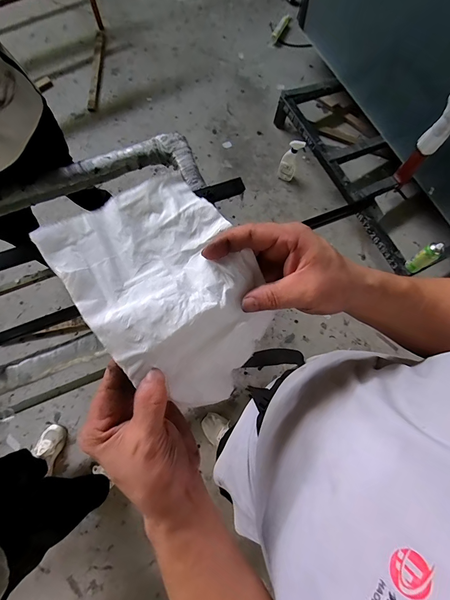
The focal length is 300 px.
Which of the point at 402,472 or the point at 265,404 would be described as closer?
the point at 402,472

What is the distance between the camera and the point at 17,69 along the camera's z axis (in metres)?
0.689

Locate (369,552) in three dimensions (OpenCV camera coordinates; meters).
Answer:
(0.094, 0.163, 0.196)

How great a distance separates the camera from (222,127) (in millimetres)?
1852

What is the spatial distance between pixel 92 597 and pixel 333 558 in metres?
1.514

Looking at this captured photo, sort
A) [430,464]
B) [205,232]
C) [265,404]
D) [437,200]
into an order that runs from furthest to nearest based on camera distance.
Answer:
[437,200]
[265,404]
[205,232]
[430,464]

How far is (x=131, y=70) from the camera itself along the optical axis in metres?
1.945

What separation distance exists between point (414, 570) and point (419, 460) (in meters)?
0.062

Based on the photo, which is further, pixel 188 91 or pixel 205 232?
pixel 188 91

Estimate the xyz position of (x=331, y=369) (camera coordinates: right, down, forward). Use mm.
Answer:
(137, 89, 390)

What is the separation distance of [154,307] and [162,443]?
0.107 meters

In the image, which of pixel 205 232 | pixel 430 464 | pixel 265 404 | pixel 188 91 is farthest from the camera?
pixel 188 91

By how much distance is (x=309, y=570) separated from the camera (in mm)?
231

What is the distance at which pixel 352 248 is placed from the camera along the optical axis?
1.586m

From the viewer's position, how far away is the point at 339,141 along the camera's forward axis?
1.779 meters

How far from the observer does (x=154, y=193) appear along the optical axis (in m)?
0.292

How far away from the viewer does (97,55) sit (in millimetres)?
1994

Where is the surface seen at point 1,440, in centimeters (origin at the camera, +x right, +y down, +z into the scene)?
(-99.8, 62.6, 134.8)

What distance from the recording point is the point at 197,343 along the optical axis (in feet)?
0.909

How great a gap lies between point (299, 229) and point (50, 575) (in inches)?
66.25

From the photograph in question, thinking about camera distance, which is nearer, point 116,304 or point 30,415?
point 116,304

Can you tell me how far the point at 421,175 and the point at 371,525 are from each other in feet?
5.674

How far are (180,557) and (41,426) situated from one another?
1448 millimetres
